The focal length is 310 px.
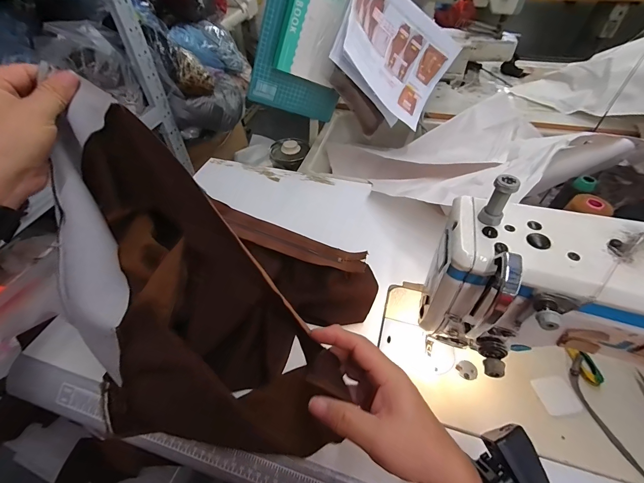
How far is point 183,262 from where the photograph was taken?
36.7 cm

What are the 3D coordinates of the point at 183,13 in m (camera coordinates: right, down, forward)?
(-0.601, -0.988, 1.340)

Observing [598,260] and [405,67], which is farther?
[405,67]

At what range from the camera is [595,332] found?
23.6 cm

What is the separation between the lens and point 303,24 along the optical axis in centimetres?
63.0

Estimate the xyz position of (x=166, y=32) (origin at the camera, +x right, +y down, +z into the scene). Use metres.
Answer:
(-0.605, -0.813, 1.198)

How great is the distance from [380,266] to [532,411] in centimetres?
26.6

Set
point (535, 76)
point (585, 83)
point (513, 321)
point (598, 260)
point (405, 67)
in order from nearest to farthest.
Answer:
1. point (598, 260)
2. point (513, 321)
3. point (405, 67)
4. point (585, 83)
5. point (535, 76)

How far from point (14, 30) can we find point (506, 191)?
4.734 feet

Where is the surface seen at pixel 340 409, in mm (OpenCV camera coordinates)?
(15, 135, 248)

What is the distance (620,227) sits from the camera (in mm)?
249

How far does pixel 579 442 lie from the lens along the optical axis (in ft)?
1.086

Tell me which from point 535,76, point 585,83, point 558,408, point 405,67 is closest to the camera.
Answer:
point 558,408

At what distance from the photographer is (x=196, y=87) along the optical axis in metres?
1.265

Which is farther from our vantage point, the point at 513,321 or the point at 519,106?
the point at 519,106

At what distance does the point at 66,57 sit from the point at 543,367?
1.411 m

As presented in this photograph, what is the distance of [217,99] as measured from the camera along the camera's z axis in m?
1.363

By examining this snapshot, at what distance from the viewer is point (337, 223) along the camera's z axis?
23.38 inches

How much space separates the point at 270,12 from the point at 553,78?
3.209 feet

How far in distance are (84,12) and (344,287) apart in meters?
1.388

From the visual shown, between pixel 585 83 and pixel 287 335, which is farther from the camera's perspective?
pixel 585 83

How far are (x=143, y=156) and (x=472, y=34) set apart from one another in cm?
118.8

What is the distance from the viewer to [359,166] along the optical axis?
2.658ft
